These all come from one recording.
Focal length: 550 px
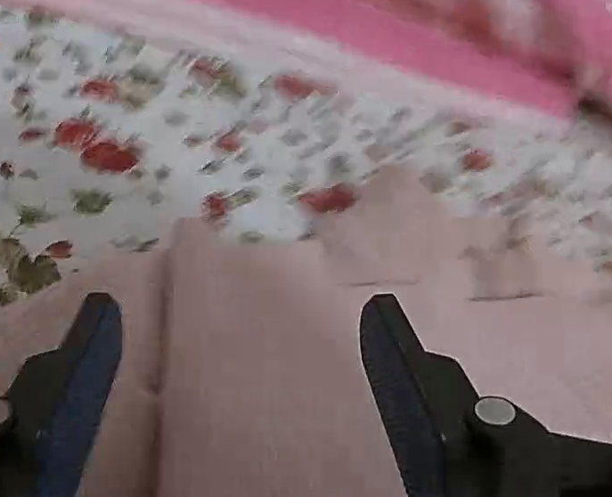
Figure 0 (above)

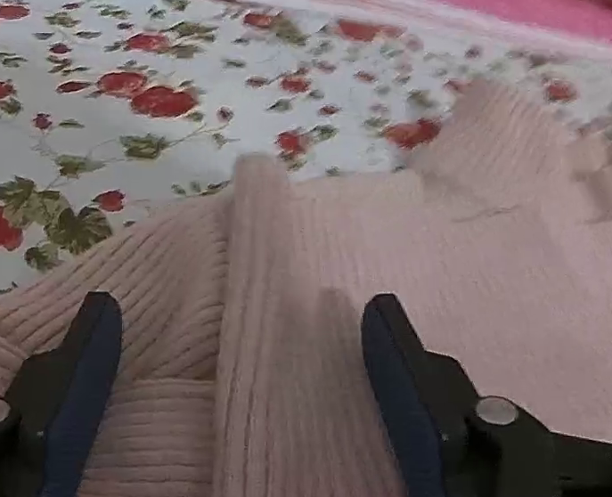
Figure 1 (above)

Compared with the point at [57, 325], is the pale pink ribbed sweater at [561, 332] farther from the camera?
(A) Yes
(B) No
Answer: A
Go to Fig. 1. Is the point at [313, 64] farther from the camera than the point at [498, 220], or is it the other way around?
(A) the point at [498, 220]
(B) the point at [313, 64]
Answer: B
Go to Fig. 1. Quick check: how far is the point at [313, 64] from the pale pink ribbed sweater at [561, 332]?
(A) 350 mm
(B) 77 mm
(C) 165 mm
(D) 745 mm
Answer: C
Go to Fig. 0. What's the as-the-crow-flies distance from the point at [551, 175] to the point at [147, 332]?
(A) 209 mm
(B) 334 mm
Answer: B
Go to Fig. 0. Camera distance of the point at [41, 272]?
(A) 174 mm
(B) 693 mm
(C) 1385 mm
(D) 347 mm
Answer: A
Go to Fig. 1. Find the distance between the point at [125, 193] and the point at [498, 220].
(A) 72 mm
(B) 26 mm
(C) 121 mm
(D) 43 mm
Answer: C
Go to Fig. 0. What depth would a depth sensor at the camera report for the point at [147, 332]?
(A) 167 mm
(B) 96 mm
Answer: A
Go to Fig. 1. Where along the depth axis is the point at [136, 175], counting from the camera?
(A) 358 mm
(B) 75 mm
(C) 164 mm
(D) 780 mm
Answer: C
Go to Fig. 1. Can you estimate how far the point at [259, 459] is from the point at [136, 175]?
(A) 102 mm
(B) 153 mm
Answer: A
